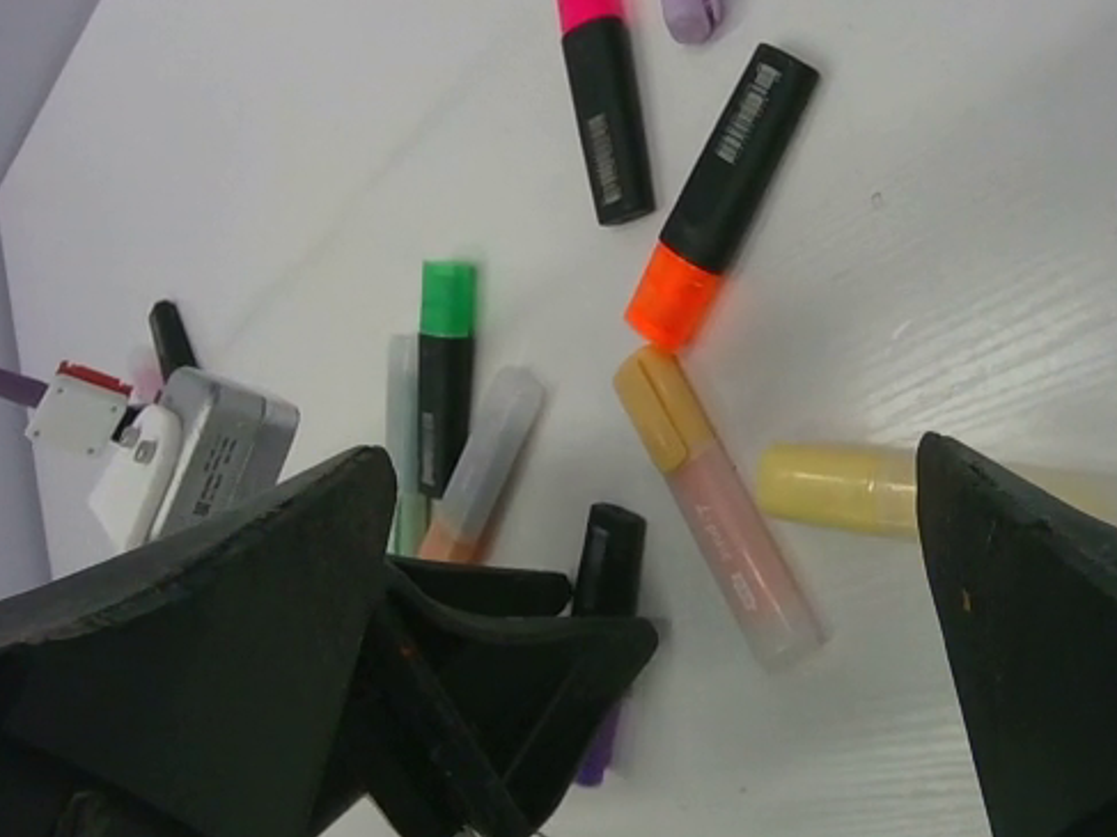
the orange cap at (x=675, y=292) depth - 0.31 m
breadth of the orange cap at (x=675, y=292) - 0.03 m
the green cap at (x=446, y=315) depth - 0.39 m
